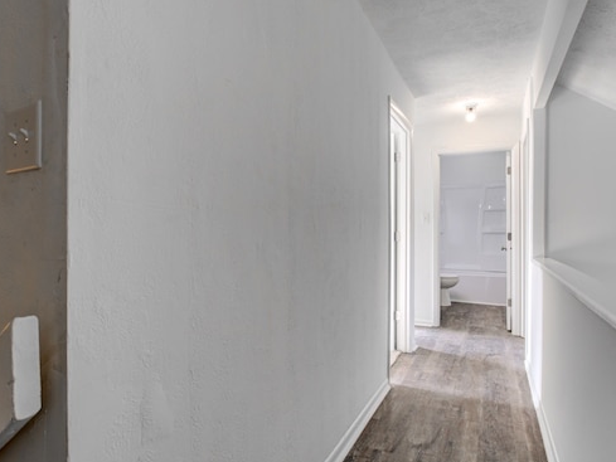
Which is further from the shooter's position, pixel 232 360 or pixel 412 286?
pixel 412 286

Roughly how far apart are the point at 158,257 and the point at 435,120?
4.47 metres

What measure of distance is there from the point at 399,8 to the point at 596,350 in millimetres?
1917

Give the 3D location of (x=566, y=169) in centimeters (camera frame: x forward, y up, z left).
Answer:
(281, 37, -153)

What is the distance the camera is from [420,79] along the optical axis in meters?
3.64

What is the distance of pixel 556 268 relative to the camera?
215cm

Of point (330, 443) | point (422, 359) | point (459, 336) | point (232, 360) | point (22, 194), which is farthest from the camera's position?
point (459, 336)

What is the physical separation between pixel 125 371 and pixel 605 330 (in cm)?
123

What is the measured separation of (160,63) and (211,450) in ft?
3.06

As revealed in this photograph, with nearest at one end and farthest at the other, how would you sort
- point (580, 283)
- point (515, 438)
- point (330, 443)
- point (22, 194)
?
point (22, 194), point (580, 283), point (330, 443), point (515, 438)

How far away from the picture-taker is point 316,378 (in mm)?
1860

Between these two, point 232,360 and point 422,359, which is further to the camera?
point 422,359

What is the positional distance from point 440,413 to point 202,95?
242 cm

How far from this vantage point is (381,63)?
293cm

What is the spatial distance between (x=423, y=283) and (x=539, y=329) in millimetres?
2146

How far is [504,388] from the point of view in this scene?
3200 millimetres

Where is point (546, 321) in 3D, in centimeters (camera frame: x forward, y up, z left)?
(259, -50, -131)

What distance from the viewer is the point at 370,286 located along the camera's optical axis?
2742 millimetres

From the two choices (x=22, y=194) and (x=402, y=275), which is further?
(x=402, y=275)

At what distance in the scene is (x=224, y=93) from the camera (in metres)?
1.20

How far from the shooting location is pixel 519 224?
184 inches

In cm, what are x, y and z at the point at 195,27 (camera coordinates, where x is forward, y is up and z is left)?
(108, 49, 27)

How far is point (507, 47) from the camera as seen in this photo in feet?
9.76
